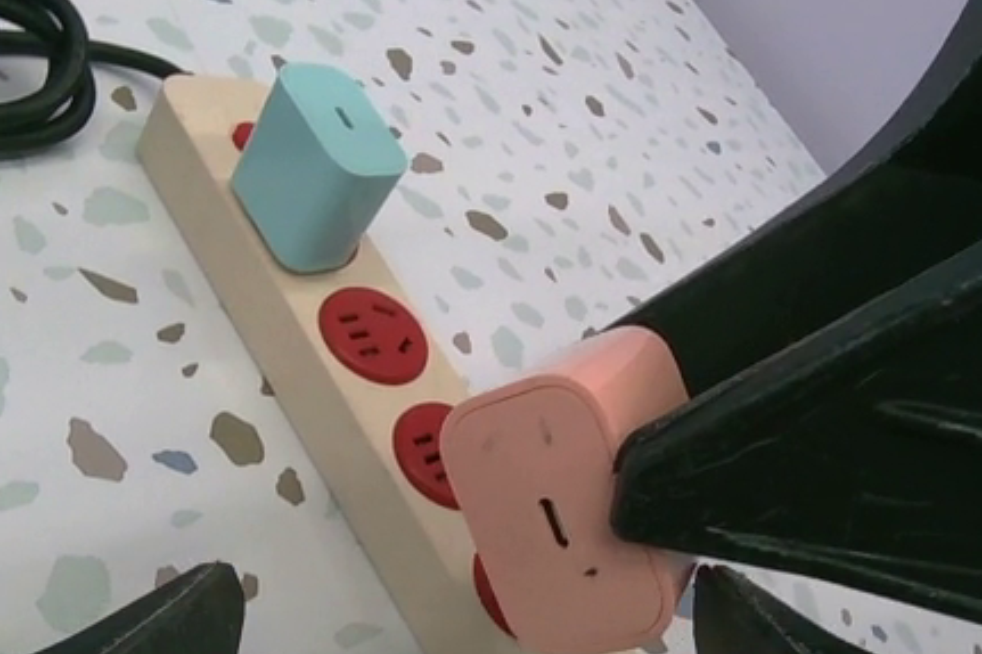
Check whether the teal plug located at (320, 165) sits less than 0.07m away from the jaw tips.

no

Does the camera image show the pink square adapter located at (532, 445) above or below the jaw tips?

In the camera image, the pink square adapter located at (532, 445) is above the jaw tips.

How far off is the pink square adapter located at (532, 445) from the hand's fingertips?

I'd put it at 3.4cm.

